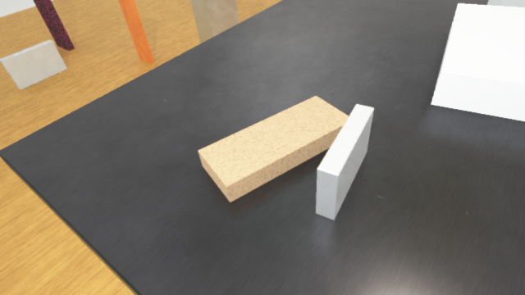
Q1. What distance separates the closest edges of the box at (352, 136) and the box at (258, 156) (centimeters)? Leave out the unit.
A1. 1.4

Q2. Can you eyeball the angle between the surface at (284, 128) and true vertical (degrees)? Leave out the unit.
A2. 90

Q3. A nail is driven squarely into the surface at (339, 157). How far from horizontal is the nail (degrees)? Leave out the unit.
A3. 90

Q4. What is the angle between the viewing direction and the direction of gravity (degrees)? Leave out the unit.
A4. 49

